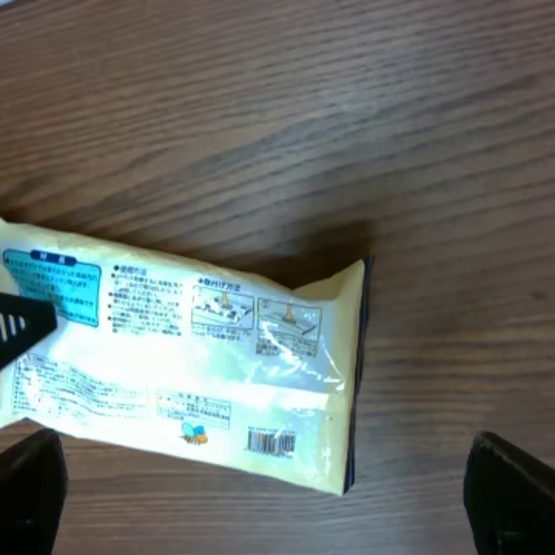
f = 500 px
What left-right shift would put the TCP in line with the crinkled packet located at (196, 363)?
(1) right by 3.4 cm
(2) left by 3.4 cm
2

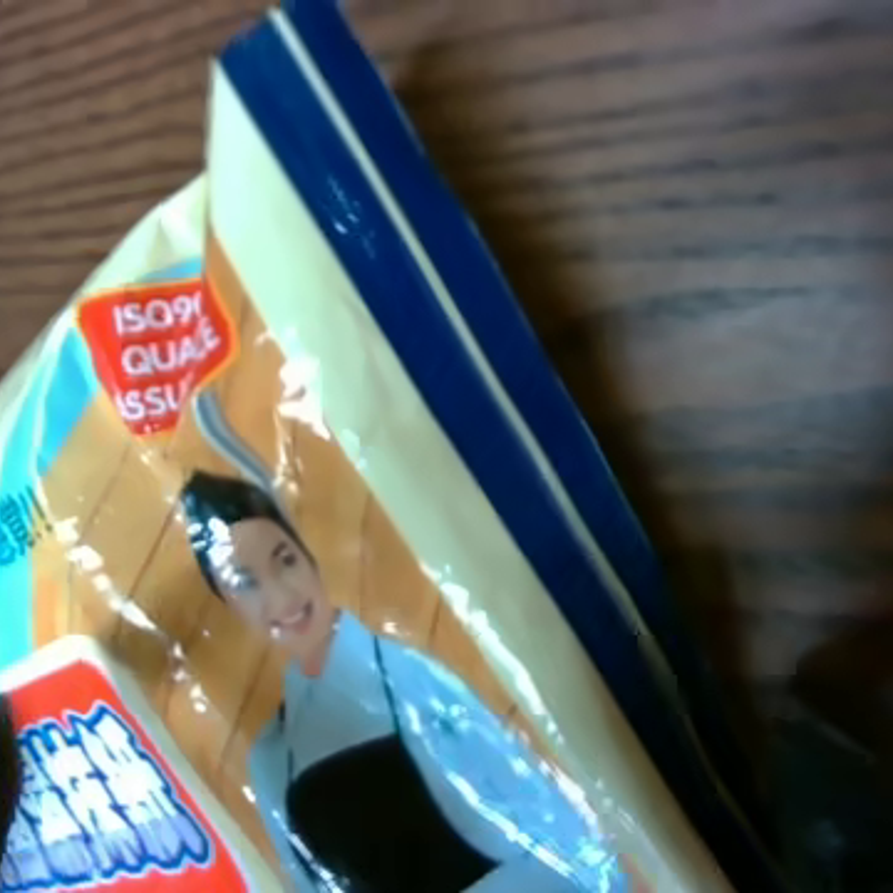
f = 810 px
What left-right shift would put the TCP in line with the crinkled packet located at (269, 509) (cm)?
left by 1.5 cm

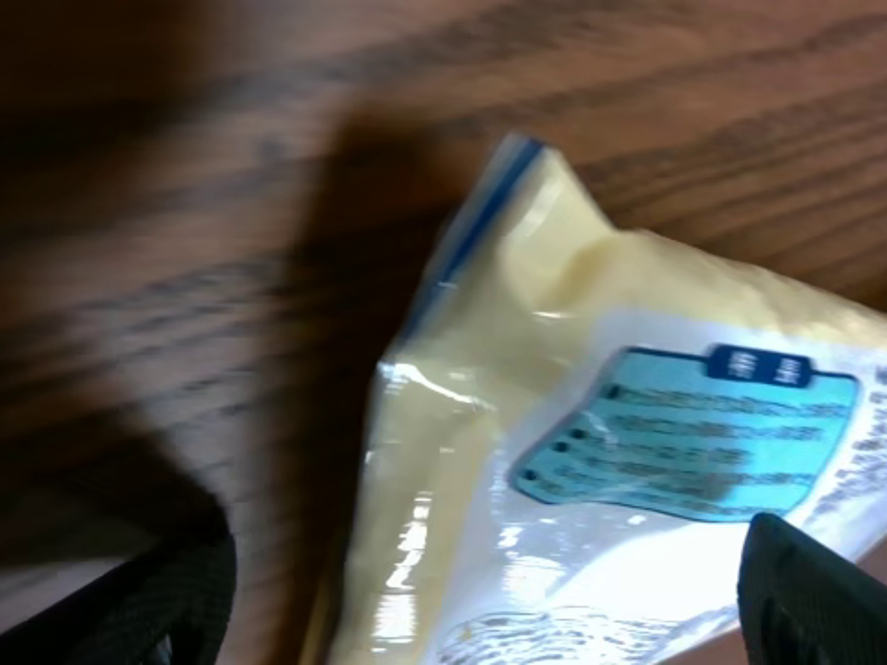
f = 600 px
What left-right shift would put the TCP in line with the packet located at (638, 394)?
(1) right by 2.3 cm
(2) left by 2.3 cm
1

